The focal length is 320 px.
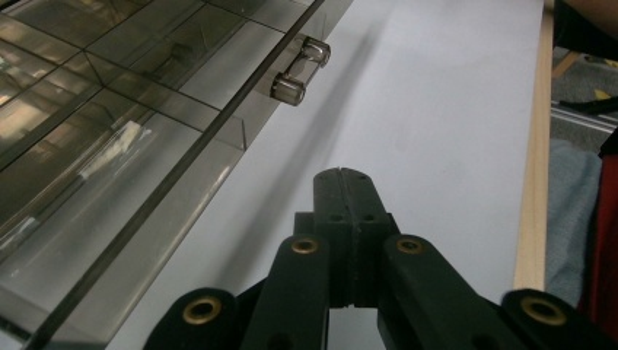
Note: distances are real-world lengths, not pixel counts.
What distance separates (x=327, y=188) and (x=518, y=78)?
182 mm

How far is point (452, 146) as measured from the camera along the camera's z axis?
0.553 ft

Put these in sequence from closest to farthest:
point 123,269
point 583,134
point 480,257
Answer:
1. point 123,269
2. point 480,257
3. point 583,134

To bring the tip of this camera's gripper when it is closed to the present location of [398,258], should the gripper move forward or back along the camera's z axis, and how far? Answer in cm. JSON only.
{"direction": "back", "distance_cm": 4.7}

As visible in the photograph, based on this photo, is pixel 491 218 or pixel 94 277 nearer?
pixel 94 277

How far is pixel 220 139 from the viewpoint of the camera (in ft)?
0.313

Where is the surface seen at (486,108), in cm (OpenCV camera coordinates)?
(10.4, -3.9, 18.5)

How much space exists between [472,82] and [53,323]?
0.729 feet

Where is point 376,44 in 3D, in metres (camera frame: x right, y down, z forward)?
(0.045, -0.087, 0.211)

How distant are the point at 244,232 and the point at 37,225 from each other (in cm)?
8.4

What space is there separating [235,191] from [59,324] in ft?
0.288

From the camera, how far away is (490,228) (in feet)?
0.474

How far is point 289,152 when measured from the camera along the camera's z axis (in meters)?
0.159

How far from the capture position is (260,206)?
0.142 metres

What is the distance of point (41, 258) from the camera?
0.406 ft

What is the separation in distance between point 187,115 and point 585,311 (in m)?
0.280

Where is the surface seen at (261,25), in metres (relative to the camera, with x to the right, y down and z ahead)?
(-0.032, -0.101, 0.213)

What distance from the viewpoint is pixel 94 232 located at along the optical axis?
0.428 feet

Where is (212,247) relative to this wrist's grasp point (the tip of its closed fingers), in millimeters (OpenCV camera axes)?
(-50, 22, 18)

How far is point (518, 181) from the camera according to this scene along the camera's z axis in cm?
15.9

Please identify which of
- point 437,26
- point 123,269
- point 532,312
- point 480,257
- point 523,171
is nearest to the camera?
point 532,312

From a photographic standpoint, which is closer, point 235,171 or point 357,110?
point 235,171

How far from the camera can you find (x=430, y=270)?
62 mm

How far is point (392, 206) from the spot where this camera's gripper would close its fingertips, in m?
0.045

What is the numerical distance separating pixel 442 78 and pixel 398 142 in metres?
0.064

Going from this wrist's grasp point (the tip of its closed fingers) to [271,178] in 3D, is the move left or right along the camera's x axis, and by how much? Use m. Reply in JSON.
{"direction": "left", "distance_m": 0.027}

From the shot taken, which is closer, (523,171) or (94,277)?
(94,277)
